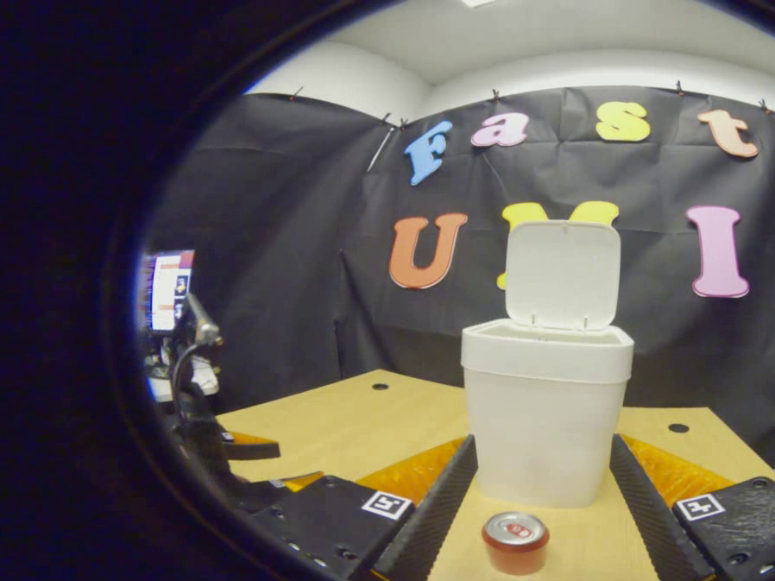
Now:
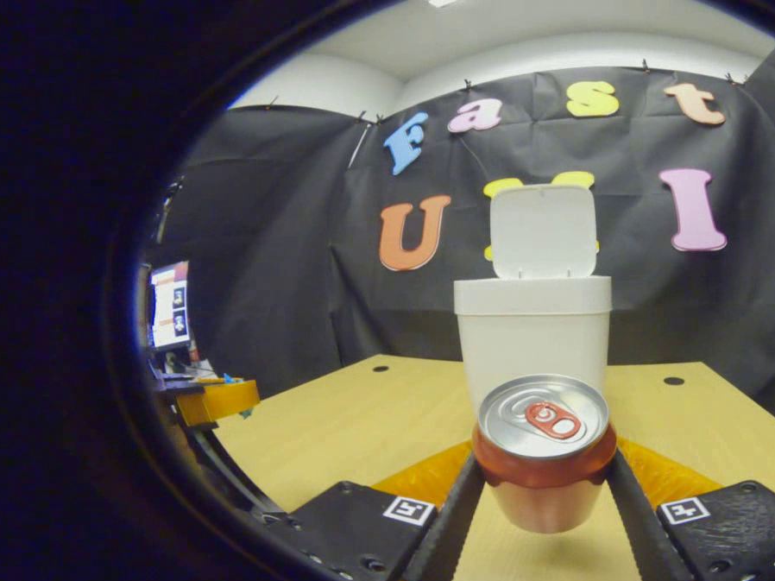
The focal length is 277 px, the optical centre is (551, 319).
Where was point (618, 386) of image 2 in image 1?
[623, 429]
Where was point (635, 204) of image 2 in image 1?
[659, 241]
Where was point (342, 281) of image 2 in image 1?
[349, 290]
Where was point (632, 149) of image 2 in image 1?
[660, 180]
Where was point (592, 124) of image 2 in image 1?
[621, 150]
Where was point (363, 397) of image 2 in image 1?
[360, 418]
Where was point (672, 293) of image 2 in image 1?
[687, 338]
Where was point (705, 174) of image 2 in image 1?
[734, 214]
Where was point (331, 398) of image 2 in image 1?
[327, 414]
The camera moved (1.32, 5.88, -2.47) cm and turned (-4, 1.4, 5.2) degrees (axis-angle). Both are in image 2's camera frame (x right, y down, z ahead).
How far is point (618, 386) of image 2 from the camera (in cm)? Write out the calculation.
Same point in image 1: (623, 429)
Lens distortion: too large to triangulate
Depth by eye ≈ 63.1 cm
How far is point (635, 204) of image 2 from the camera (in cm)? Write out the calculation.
Same point in image 1: (659, 241)
Lens distortion: too large to triangulate
Depth by eye ≈ 71.3 cm
